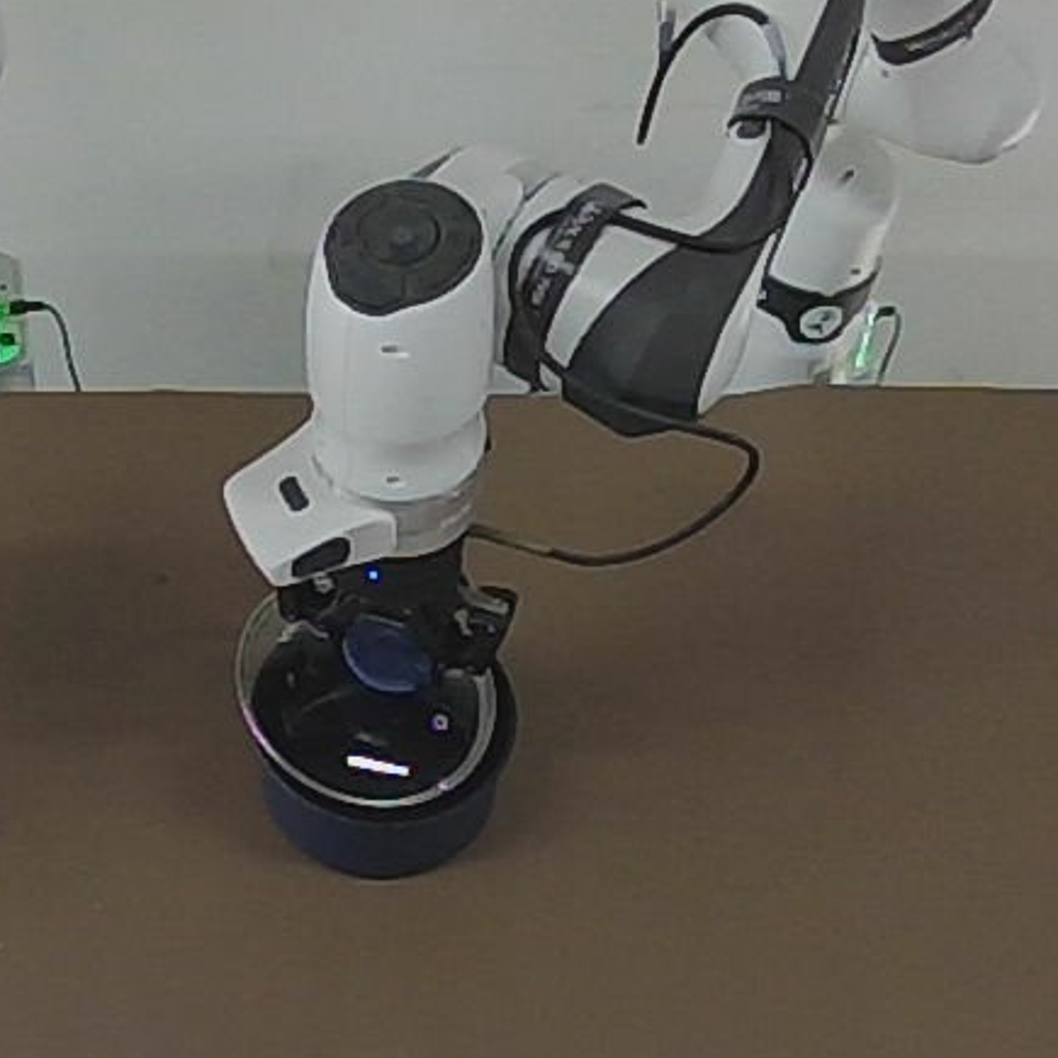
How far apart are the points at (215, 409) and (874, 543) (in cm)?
53.1
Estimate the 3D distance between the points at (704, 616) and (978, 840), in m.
0.25
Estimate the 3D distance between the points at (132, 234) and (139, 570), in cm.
90.4
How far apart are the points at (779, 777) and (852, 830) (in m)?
0.06
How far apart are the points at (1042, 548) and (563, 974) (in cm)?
53.2
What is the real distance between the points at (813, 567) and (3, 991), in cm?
66.9
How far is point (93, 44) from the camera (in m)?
1.68
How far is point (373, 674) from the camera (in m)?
0.92
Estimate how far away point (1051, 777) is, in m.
1.02
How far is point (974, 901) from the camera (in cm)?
96.8
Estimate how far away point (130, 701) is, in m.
1.06
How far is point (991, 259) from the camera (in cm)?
194.2
